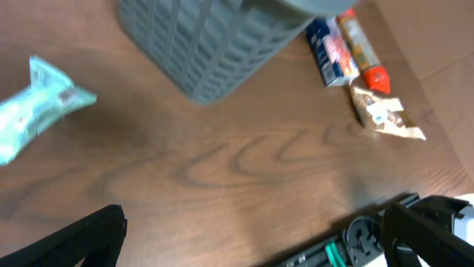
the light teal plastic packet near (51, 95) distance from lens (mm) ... 292
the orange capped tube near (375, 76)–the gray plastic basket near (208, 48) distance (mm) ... 580
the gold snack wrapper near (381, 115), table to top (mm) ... 52
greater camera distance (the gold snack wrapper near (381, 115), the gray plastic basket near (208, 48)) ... gold snack wrapper
